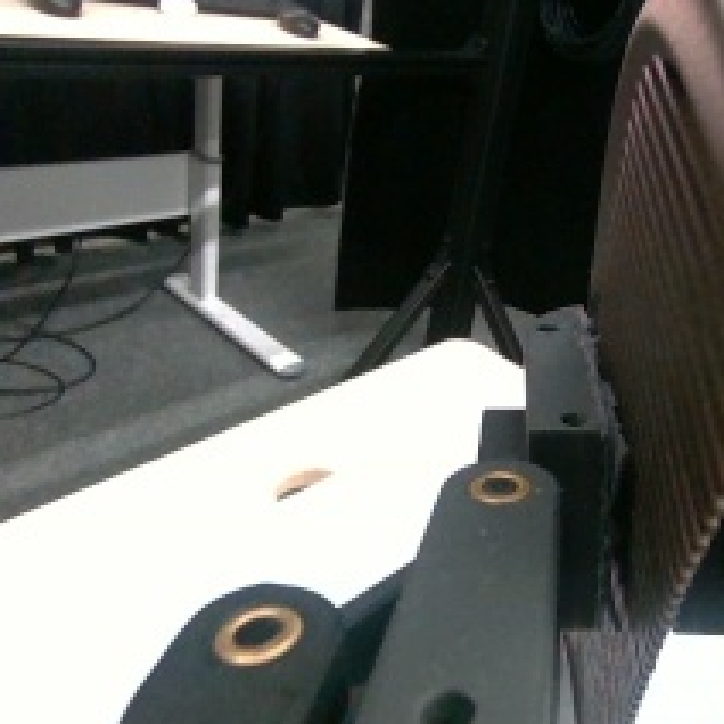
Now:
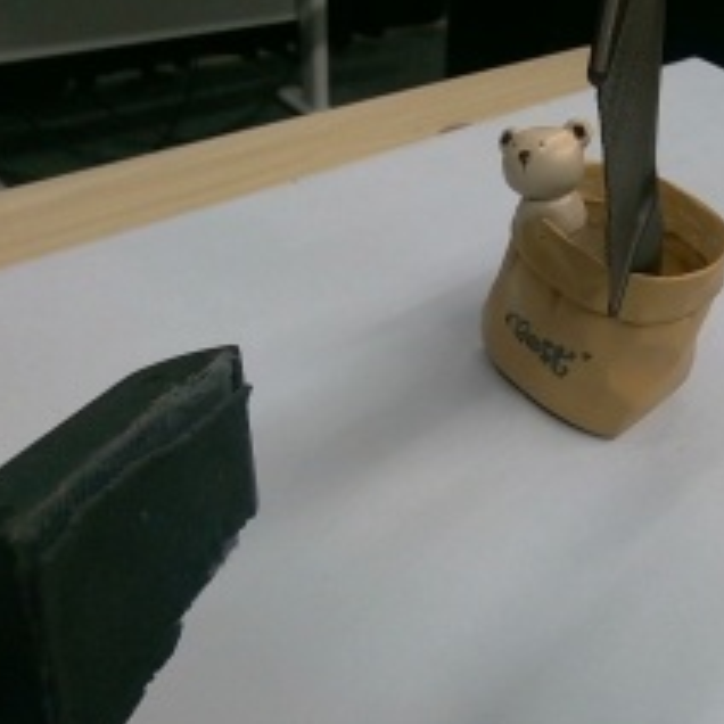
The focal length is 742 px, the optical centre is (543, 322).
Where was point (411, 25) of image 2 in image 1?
[311, 207]
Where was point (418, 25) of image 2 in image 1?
[316, 207]
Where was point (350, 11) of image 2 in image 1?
[247, 195]
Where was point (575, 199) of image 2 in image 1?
out of view
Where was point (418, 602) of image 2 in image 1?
out of view
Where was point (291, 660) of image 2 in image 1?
out of view
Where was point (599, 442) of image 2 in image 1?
out of view
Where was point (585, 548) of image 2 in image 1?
out of view
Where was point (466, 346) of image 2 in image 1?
out of view
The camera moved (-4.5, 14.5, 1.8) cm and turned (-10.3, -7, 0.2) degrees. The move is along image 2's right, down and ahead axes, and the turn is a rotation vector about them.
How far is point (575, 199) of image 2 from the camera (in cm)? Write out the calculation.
Match in image 1: out of view, so can't triangulate
Estimated depth ≈ 25.3 cm
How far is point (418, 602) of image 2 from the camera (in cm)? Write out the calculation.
Match in image 1: out of view, so can't triangulate
Estimated depth ≈ 22.1 cm
